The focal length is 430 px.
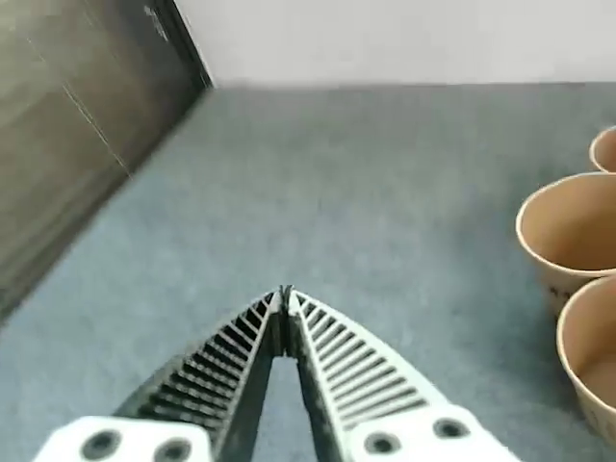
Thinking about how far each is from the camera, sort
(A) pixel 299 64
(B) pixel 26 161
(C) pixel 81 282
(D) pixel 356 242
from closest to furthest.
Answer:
1. (D) pixel 356 242
2. (C) pixel 81 282
3. (B) pixel 26 161
4. (A) pixel 299 64

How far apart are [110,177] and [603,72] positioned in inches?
22.28

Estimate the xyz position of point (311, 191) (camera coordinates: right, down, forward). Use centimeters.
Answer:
(0.3, -3.8, 39.9)

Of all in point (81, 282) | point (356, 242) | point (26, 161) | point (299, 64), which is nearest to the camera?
point (356, 242)

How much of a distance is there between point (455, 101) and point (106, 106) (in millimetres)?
406

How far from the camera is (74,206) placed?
0.515 meters

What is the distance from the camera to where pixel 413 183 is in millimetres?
373

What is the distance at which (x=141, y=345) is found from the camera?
34.8 cm

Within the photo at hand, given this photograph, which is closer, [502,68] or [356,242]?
[356,242]

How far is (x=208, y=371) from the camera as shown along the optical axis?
0.094 meters

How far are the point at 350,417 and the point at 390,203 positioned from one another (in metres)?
0.299

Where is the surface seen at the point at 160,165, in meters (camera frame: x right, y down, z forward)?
(-0.166, -0.076, 0.489)

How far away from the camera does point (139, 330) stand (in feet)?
1.170

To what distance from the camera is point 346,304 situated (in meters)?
0.320

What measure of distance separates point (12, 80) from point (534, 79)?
54.5cm

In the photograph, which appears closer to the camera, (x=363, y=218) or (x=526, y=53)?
(x=363, y=218)

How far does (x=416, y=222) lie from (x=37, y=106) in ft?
1.361

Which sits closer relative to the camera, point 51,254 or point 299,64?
point 51,254

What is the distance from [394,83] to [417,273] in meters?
0.302

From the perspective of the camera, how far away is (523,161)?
357mm

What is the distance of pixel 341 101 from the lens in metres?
0.471

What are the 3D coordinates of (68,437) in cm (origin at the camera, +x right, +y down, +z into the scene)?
(-3.9, 3.4, 7.1)

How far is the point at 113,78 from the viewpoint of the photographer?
0.538m
